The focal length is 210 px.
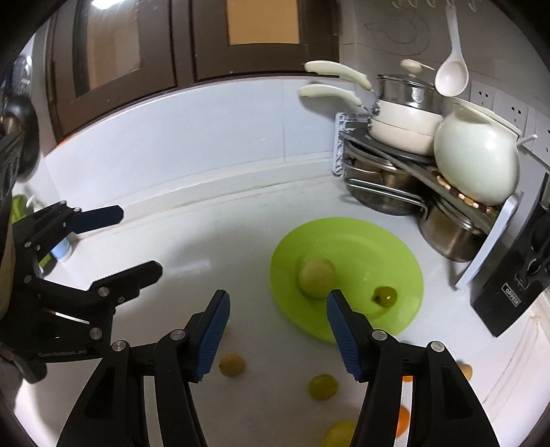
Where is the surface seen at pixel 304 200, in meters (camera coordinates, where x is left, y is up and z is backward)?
(-0.055, 0.076, -0.445)

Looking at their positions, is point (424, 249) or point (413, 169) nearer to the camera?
point (413, 169)

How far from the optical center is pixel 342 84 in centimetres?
38.8

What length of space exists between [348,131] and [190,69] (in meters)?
0.383

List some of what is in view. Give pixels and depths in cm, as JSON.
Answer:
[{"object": "green plate", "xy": [395, 248], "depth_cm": 30.2}, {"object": "small green fruit", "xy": [386, 296], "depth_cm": 22.9}, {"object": "pale pear-like fruit", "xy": [316, 277], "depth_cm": 24.3}]

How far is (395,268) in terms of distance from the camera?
28.3 cm

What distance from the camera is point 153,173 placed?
15.47 inches

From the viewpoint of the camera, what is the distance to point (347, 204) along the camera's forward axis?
42.9 centimetres

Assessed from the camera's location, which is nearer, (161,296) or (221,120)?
(161,296)

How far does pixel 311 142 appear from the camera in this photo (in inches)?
18.53

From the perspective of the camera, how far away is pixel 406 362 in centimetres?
6.0

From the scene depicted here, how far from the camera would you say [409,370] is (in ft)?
0.195

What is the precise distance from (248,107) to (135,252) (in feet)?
1.204

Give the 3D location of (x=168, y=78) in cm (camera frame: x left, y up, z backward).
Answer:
(24.2, 34.6, -32.3)

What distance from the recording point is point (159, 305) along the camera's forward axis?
10.20 inches

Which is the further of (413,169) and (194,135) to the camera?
(194,135)

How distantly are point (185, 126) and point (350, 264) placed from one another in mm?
401

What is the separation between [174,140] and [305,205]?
30.9 cm
